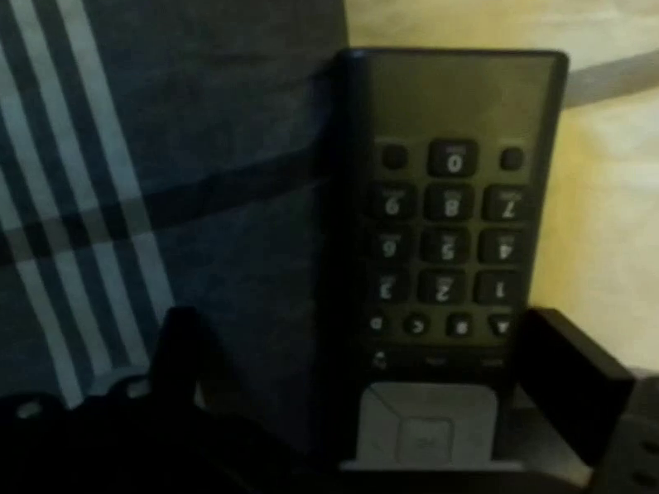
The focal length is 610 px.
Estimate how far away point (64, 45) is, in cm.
14.1
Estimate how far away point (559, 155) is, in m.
0.148
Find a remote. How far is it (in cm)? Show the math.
Location: (448, 111)
Edges: (329, 246), (532, 264)
Span in the image = √((532 − 329)² + (264 − 246)²) = 204 px
True span ≈ 4.7 cm
Depth = focal length × true span / span in the image = 610 × 4.7 / 204 = 14.1 cm
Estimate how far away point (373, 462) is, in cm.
15.4
